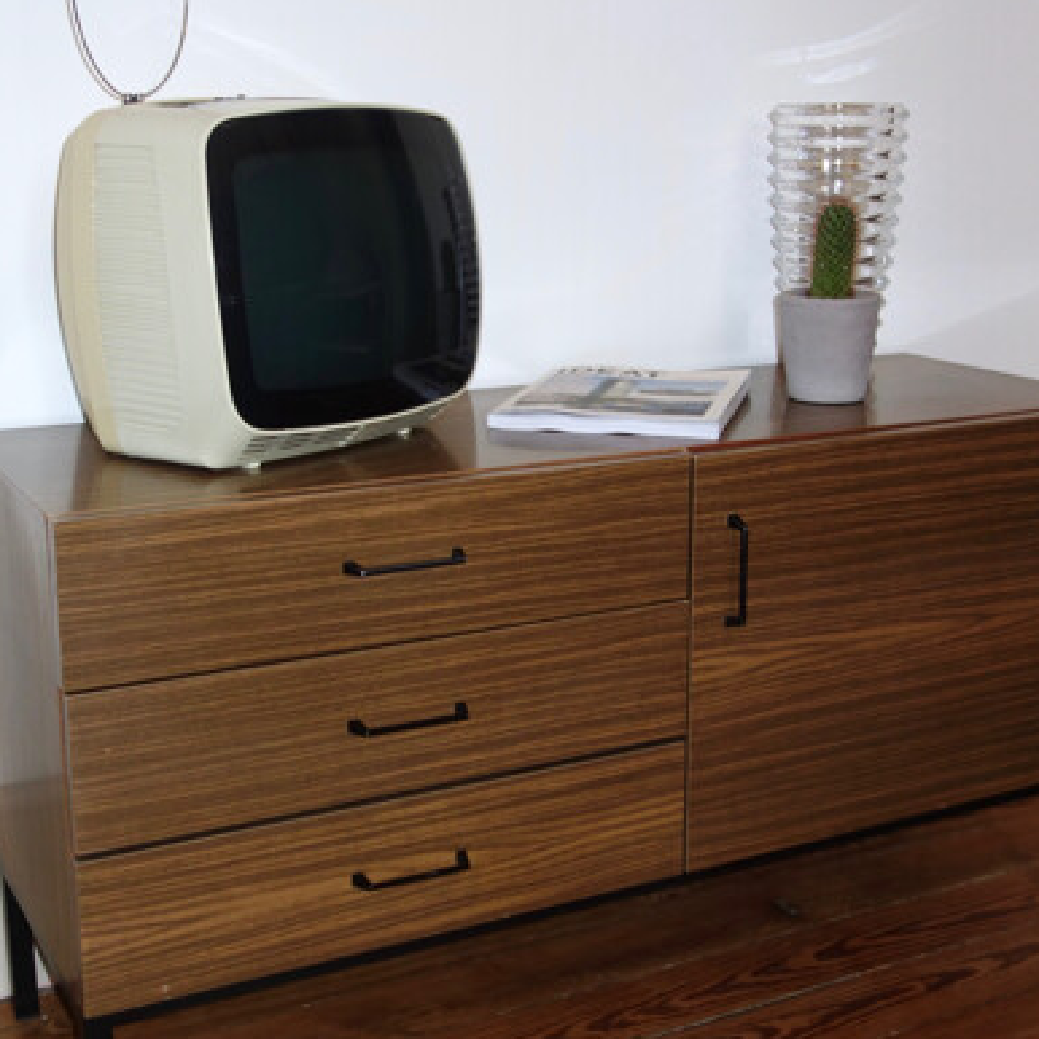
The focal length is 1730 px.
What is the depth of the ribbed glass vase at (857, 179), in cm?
213.3
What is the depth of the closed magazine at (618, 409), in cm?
191.1
